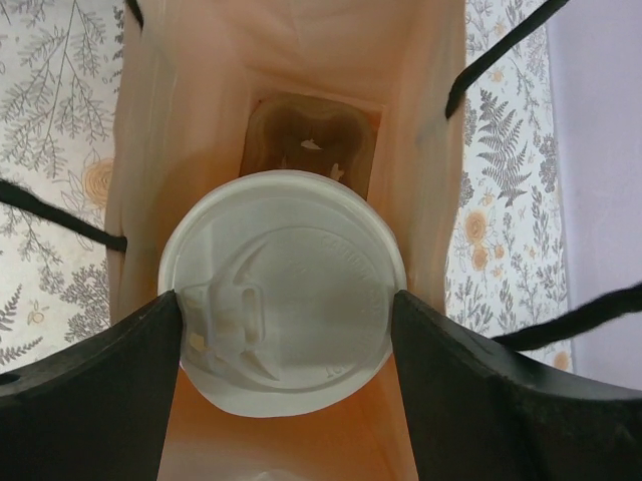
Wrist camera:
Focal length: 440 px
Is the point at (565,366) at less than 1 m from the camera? Yes.
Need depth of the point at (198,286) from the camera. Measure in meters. I'd estimate 0.137 m.
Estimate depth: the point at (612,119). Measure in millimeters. Depth: 594 mm.
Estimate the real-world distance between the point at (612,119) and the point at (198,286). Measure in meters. It's about 0.644 m.
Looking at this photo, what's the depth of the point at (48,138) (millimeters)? I'd say 311 mm.
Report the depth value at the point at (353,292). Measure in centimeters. About 14.6 cm.
